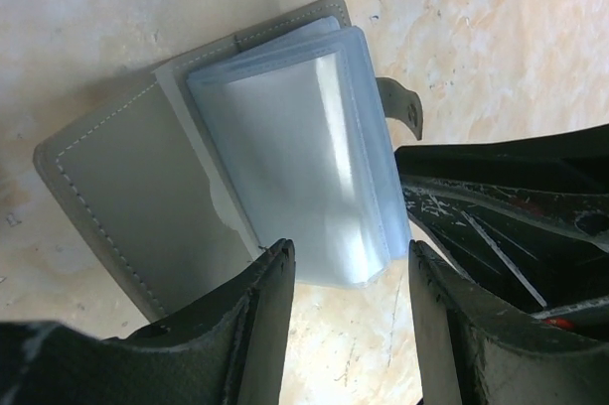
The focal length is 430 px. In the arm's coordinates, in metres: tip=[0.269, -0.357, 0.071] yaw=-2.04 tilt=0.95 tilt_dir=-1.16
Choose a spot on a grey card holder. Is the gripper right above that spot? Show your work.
Grey card holder: pixel (121, 187)
Spot straight below the gripper: (321, 241)
Offset right in the picture ≈ -0.062 m
Offset up in the picture ≈ 0.025 m
Picture right, in the arm's axes = (cos(yaw), sin(yaw)) = (cos(-2.04), sin(-2.04)) = (-0.452, -0.892)
Picture up, in the arm's axes = (-sin(yaw), cos(yaw)) = (0.892, -0.452)
Move = offset right * picture right + offset up * picture up = -0.062 * (-0.452, -0.892) + 0.025 * (0.892, -0.452) = (0.050, 0.044) m
Goal = tip + move = (0.269, -0.357) + (0.050, 0.044) = (0.319, -0.313) m
Distance to move = sqrt(0.050^2 + 0.044^2) = 0.067 m
Lined up (within 0.02 m)? 0.067 >= 0.02, so no
